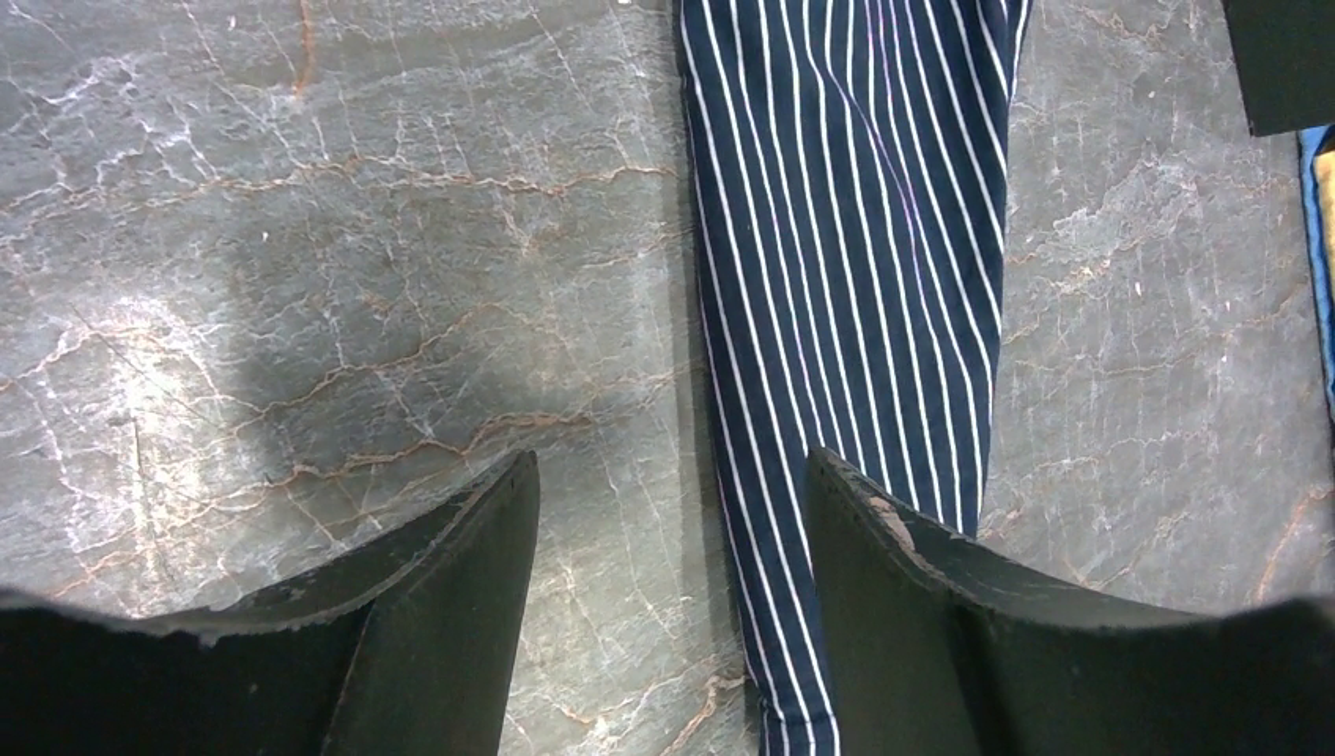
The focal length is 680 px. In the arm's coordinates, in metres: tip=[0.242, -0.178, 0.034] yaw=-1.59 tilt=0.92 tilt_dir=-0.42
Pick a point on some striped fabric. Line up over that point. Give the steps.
Striped fabric: pixel (850, 90)
Going straight down, the gripper lands at: (624, 448)
Error right in the picture ~ 0.061 m
Error up in the picture ~ 0.094 m
Picture right, in the arm's axes = (cos(yaw), sin(yaw)) = (cos(-1.59), sin(-1.59)) = (-0.019, -1.000)
Picture up, in the arm's axes = (-sin(yaw), cos(yaw)) = (1.000, -0.019)
Move = error right * picture right + error up * picture up = 0.061 * (-0.019, -1.000) + 0.094 * (1.000, -0.019) = (0.093, -0.063) m
Goal = tip + move = (0.242, -0.178) + (0.093, -0.063) = (0.335, -0.241) m
Distance to move = sqrt(0.093**2 + (-0.063)**2) = 0.112 m
Lined up to begin with (within 0.02 m)? 0.112 >= 0.02, so no
